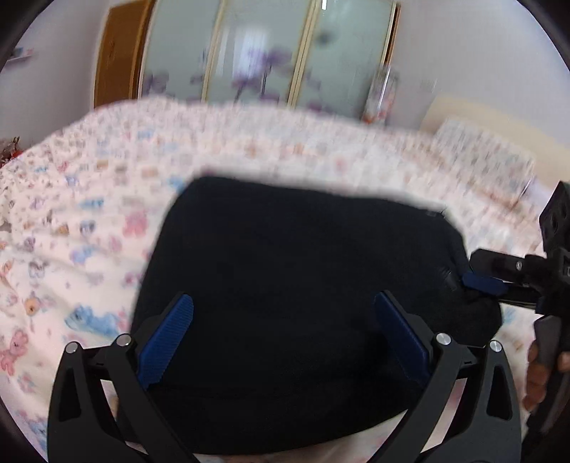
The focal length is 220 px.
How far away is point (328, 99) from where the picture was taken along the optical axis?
1.880 metres

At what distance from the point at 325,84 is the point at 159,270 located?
2269 mm

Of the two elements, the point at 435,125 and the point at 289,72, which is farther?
the point at 289,72

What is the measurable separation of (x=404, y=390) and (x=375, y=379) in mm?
29

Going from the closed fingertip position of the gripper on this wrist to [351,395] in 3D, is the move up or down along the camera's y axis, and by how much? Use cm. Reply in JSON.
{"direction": "down", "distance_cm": 6.6}

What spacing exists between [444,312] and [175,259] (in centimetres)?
25.1

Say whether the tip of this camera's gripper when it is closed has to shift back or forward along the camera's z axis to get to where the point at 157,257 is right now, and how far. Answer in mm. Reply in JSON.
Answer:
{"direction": "forward", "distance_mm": 22}

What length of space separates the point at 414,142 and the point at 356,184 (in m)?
0.969

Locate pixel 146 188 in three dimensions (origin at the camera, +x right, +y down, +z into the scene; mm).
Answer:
(-192, -62, 259)

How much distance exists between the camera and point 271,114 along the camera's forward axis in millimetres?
957

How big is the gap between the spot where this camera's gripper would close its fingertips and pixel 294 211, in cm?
10.9

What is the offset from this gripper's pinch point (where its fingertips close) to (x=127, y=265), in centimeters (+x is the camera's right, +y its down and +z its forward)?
(-13.5, -0.6, 2.2)

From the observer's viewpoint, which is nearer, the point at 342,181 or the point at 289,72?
the point at 342,181

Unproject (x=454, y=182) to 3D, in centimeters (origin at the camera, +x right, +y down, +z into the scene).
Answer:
(68.3, -20.4, 67.2)

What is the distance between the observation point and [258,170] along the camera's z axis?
36.5 cm

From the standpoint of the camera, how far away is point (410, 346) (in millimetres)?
71

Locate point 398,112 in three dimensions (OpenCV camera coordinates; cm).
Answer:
(106.1, -112.2, 162.5)

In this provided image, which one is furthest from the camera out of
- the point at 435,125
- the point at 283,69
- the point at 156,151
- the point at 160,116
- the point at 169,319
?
the point at 283,69

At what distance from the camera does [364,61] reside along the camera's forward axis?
1625 millimetres

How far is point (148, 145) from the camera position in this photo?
15.07 inches

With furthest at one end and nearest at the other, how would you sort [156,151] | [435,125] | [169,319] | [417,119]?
[417,119], [435,125], [156,151], [169,319]

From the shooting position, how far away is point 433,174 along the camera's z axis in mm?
694

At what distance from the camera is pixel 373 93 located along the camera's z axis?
168.3cm

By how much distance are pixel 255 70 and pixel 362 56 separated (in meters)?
1.104

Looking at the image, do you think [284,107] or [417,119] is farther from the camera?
[417,119]

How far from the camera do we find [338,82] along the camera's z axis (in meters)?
1.773

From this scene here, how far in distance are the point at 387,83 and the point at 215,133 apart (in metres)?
1.924
